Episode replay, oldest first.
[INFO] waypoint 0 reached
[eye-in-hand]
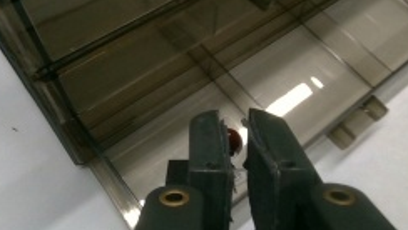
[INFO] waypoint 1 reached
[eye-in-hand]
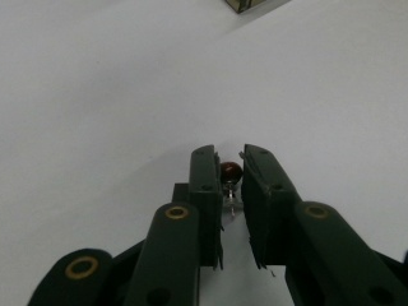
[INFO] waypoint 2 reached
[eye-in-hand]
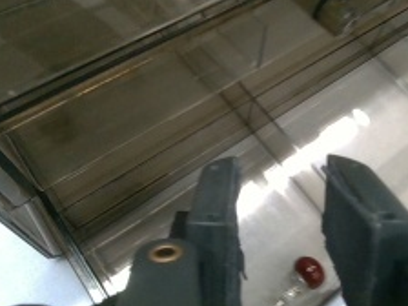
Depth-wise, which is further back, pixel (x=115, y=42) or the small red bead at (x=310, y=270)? The small red bead at (x=310, y=270)
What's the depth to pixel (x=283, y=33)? 116 mm
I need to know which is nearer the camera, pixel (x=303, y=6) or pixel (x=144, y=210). Pixel (x=303, y=6)
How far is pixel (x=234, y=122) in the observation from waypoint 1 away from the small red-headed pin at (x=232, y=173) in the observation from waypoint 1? 39 mm
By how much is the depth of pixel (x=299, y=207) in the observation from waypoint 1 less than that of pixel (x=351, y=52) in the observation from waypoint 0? 147 mm
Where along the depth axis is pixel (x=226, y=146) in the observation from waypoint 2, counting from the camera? 149 mm
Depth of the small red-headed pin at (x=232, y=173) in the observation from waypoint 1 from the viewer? 94 mm
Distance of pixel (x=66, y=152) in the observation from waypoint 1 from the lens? 117 mm
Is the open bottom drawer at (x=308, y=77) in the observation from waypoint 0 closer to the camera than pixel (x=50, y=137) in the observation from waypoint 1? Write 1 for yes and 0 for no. 0
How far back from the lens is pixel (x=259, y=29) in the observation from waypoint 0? 198 mm
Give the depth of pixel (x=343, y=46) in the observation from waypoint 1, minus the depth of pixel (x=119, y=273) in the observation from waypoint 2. 21 mm
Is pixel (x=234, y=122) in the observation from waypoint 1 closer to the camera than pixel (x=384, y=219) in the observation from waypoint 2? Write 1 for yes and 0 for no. 0
